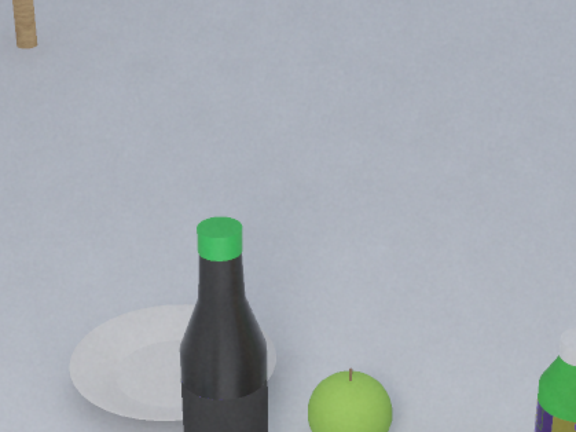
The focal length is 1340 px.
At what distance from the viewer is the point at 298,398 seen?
3.629 feet

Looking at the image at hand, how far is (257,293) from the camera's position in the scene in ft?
4.108

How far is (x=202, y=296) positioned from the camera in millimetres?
895

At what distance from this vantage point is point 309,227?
1.366 m
